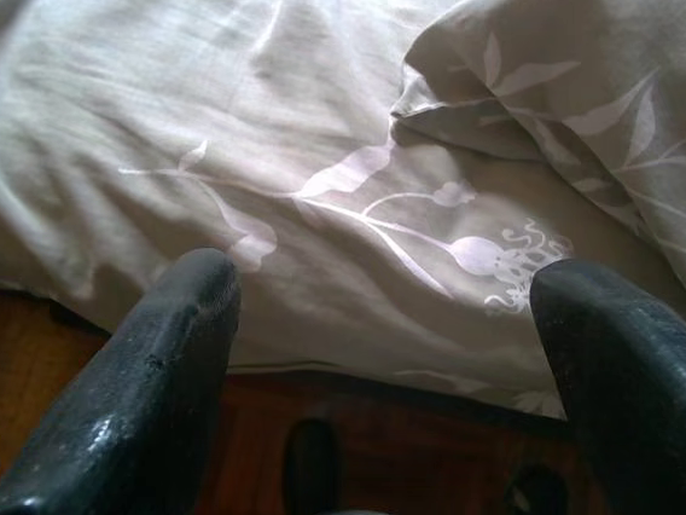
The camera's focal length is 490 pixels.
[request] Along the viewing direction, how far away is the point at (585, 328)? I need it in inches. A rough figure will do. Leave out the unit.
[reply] 3
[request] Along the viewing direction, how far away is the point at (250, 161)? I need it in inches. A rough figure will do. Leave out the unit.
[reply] 10
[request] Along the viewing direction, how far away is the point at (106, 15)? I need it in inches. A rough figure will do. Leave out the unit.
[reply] 11
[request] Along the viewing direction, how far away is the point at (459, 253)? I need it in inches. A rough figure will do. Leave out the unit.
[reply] 11
